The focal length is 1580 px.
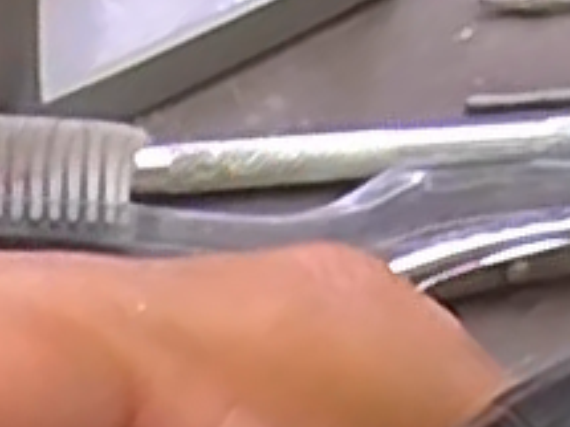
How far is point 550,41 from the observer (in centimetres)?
30.4

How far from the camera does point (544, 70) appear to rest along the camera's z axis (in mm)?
299

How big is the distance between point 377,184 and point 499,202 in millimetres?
20

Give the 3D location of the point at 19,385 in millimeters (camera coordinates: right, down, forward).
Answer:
(-21, 14, 128)

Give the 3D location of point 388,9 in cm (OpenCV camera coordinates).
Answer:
(2.0, -3.9, 30.5)

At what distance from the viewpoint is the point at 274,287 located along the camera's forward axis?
0.455ft

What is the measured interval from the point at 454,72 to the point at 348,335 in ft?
0.54

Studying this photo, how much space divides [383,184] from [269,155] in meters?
0.02

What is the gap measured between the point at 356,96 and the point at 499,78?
0.03 meters

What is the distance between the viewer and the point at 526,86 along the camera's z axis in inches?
11.65

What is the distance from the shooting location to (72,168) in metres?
0.24

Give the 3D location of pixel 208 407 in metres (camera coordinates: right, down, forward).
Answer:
(-0.006, 0.016, 0.133)

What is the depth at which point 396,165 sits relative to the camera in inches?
10.50

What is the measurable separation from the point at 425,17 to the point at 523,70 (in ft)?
0.07

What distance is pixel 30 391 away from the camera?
0.420ft

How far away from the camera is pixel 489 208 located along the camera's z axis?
265 mm

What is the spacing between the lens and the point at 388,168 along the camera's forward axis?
26.6 cm
